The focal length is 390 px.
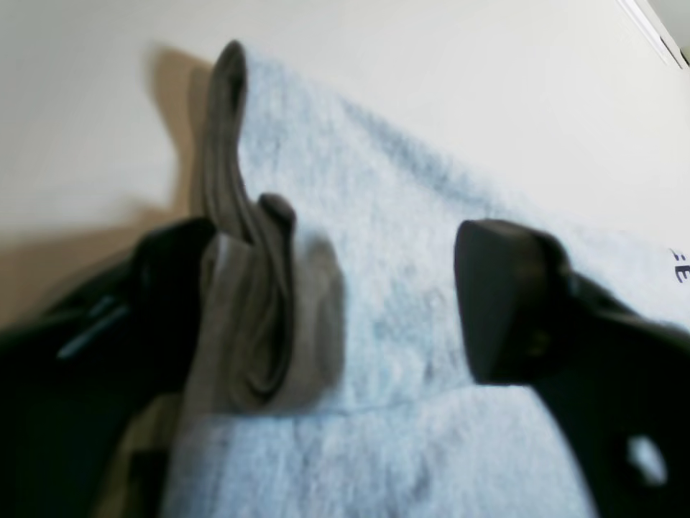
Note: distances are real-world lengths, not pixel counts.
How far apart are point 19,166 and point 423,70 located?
6.84 inches

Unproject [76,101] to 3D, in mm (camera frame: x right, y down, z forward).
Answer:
(-72, -42, 104)

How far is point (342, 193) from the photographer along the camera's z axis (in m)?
0.148

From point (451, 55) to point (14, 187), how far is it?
207 mm

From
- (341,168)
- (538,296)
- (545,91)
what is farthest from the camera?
(545,91)

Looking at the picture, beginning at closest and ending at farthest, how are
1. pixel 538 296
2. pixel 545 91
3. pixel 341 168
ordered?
pixel 538 296, pixel 341 168, pixel 545 91

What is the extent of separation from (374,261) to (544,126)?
19.5 centimetres

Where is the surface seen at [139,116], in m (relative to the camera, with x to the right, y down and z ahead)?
(-0.060, -0.041, 0.113)

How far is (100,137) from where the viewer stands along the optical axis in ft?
0.349

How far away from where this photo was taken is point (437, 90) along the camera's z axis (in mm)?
202

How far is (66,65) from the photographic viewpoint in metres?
0.105

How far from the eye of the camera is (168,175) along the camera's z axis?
11.5 centimetres

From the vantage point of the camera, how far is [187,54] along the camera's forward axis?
0.125 m

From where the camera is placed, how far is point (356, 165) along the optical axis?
0.494ft

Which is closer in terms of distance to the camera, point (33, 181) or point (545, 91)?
point (33, 181)

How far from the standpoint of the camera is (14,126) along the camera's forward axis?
0.313 ft

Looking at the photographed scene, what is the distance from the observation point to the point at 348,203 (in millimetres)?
148

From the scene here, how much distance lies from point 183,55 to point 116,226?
6.0 centimetres

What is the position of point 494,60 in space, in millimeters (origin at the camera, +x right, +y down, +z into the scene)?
(92, -122, 240)

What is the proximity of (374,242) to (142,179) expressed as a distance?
0.077m

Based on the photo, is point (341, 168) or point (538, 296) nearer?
point (538, 296)

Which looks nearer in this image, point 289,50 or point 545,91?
point 289,50

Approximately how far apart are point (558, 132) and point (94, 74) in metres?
0.276
